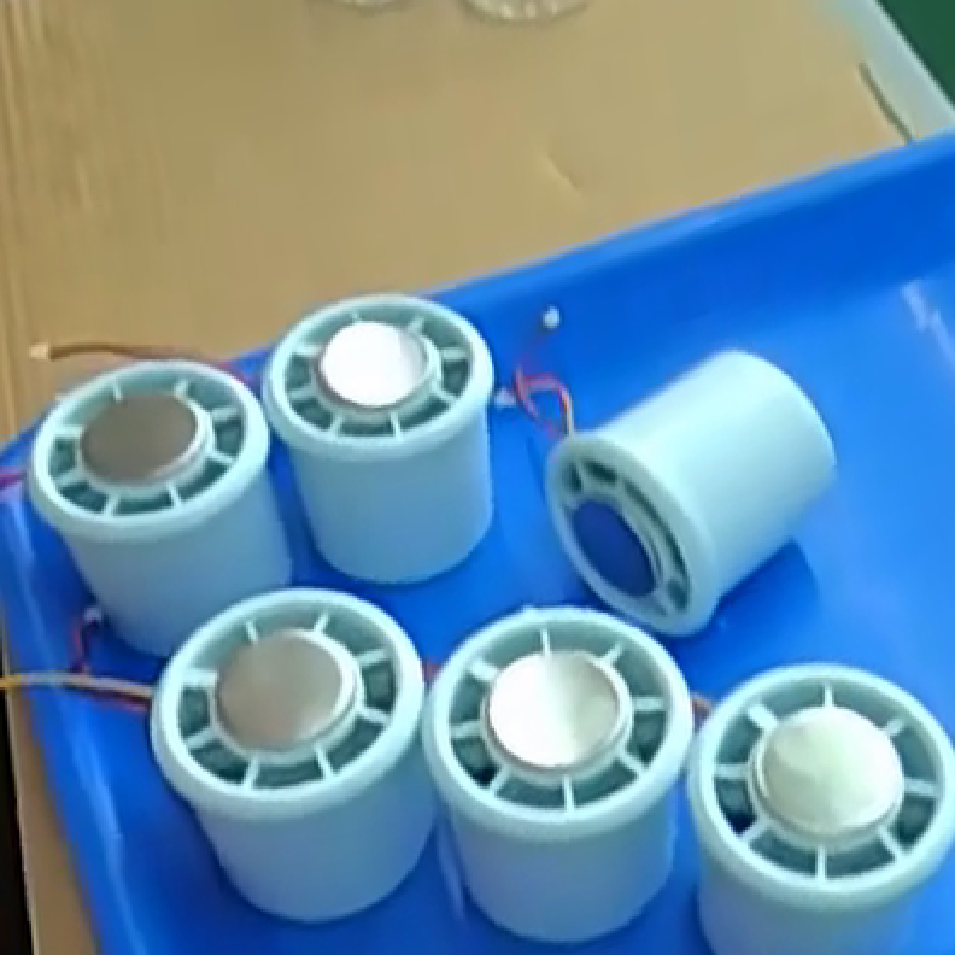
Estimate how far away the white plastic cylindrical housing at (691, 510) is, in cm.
43.4
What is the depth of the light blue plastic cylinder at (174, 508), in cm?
42.2
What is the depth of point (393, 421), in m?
0.412
